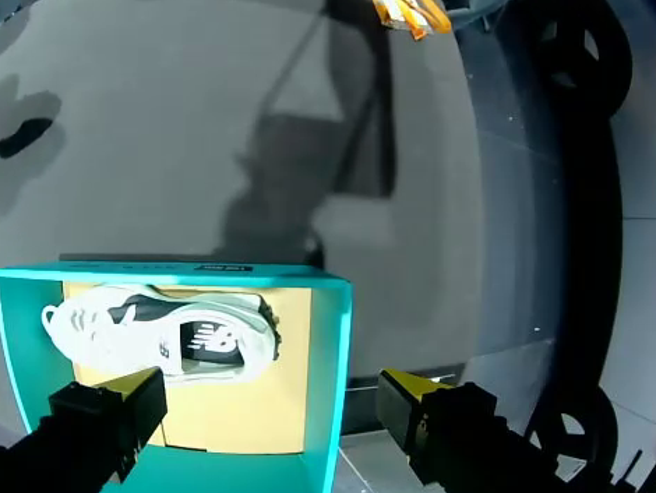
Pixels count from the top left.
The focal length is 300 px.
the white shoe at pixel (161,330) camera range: 23.9 cm
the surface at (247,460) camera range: 33.6 cm
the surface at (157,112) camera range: 32.4 cm
